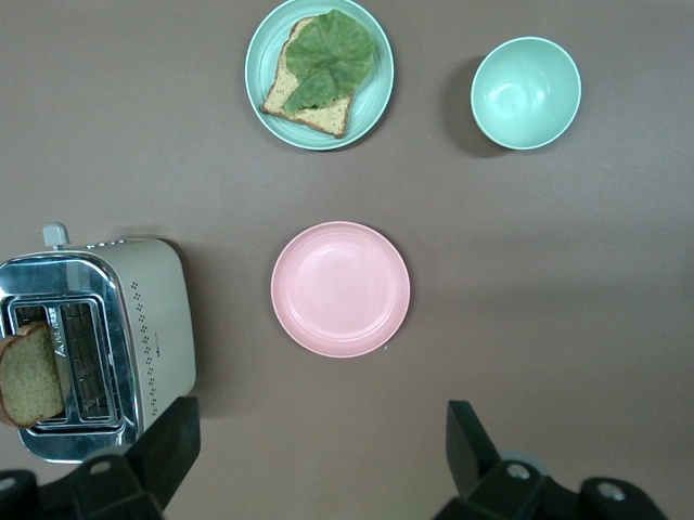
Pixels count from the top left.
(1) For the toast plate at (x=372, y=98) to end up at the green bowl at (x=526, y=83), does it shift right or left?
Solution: right
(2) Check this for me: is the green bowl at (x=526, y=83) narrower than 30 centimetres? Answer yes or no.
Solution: yes
